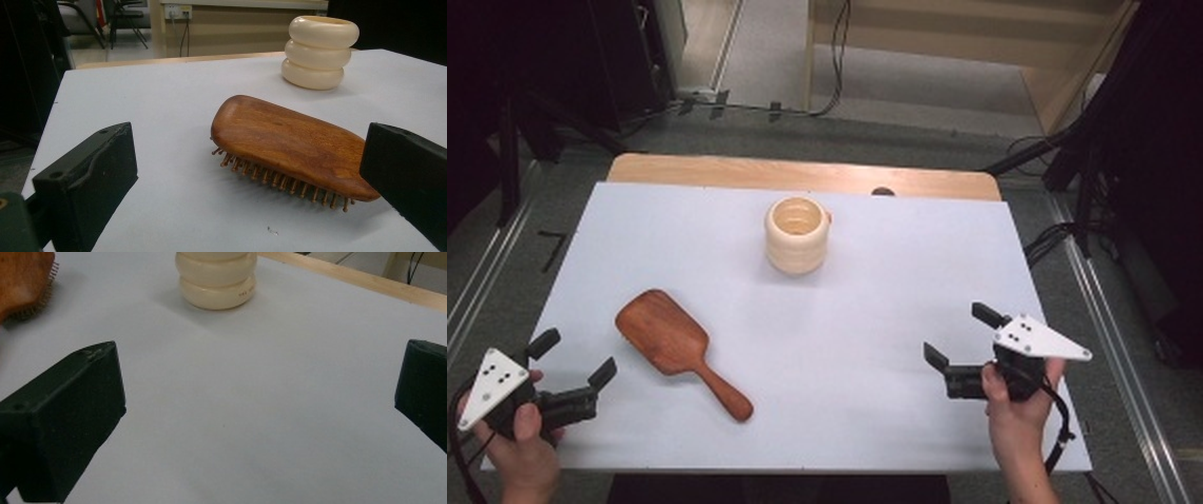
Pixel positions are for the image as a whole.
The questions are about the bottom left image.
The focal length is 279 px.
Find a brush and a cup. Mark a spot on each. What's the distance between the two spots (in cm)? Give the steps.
Brush: pixel (4, 298), depth ~ 30.4 cm
Cup: pixel (216, 260), depth ~ 31.0 cm
Difference in the image plane ~ 23.8 cm
Depth difference = 31.0 - 30.4 = 0.6 cm
Total distance = sqrt(difference in the image plane**2 + depth difference**2) = sqrt(23.8**2 + 0.6**2) = 23.8 cm
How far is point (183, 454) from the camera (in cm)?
21.0
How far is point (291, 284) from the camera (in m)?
0.41
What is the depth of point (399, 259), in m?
1.38
